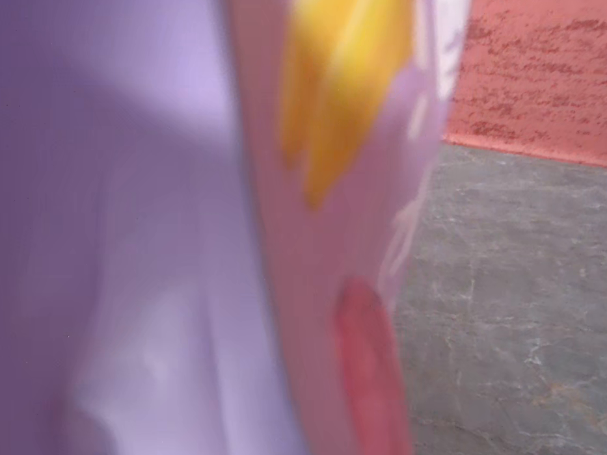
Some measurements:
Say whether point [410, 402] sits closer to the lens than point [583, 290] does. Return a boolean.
True
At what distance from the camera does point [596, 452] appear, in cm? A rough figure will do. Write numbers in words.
Thirty centimetres
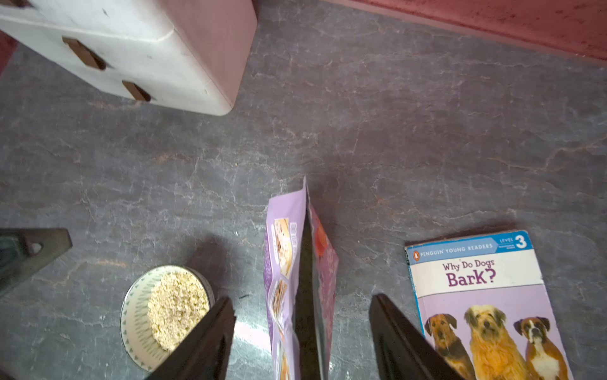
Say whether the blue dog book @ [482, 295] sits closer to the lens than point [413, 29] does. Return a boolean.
True
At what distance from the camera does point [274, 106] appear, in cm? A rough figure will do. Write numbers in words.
Thirty-six centimetres
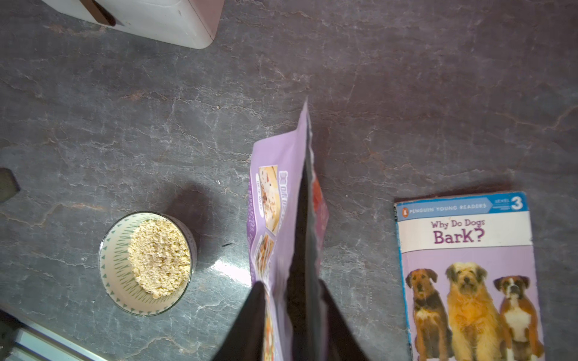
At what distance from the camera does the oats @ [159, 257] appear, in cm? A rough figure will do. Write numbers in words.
Twenty-five centimetres
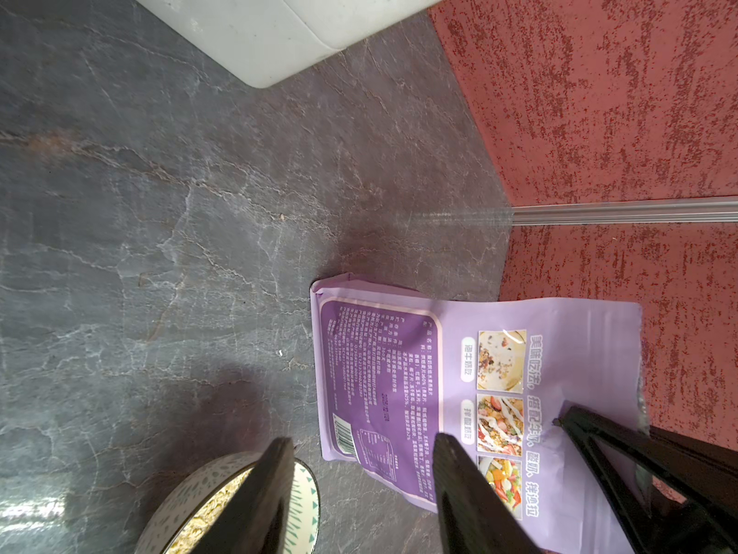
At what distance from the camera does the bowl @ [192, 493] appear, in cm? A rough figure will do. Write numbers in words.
Sixteen centimetres
